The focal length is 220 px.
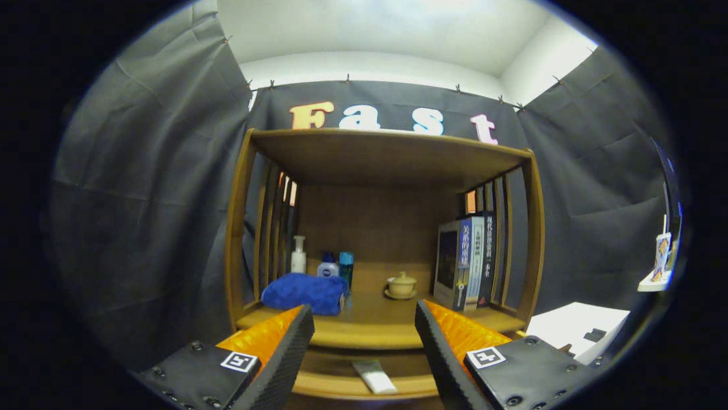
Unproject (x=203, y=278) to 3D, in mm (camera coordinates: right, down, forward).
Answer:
(-781, 391, 788)

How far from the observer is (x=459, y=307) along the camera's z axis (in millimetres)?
439

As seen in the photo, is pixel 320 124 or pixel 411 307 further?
pixel 320 124

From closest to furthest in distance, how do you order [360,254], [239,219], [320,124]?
1. [239,219]
2. [360,254]
3. [320,124]

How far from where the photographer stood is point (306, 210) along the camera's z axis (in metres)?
0.764

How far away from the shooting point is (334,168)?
0.570m

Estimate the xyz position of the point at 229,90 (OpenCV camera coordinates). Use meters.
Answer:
(-0.721, -0.724, 0.849)

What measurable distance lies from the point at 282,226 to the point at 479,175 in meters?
0.586

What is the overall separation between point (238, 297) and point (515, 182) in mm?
1144

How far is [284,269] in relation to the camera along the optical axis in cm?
60.6

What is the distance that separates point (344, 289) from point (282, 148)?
425 millimetres

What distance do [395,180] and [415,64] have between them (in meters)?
1.231

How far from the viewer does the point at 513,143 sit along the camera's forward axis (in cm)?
95.2

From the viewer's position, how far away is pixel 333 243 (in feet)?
2.428

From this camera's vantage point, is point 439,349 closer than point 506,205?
Yes

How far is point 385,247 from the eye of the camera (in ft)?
2.413

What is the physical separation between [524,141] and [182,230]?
5.910 feet

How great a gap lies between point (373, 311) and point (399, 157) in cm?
42.9

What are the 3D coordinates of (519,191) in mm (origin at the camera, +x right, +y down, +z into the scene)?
(739, -89, 847)

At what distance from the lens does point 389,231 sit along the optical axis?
74.6 cm

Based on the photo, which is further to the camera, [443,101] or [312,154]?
[443,101]

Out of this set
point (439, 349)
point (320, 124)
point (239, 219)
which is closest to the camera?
point (439, 349)

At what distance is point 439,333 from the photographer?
0.301ft
